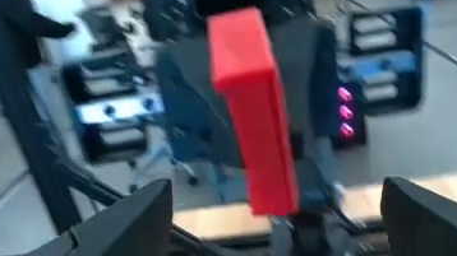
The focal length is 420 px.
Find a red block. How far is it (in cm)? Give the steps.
Location: (247, 78)
Edge pixels: (233, 120), (284, 105)
Span in pixels = sqrt((284 - 233)^2 + (120 - 105)^2) = 53 px
Actual span: about 1.5 cm
Distance = focal length * actual span / span in pixels = 420 * 1.5 / 53 = 11.9 cm
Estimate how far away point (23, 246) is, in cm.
239.4
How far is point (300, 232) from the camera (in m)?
0.627
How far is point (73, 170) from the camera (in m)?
0.603
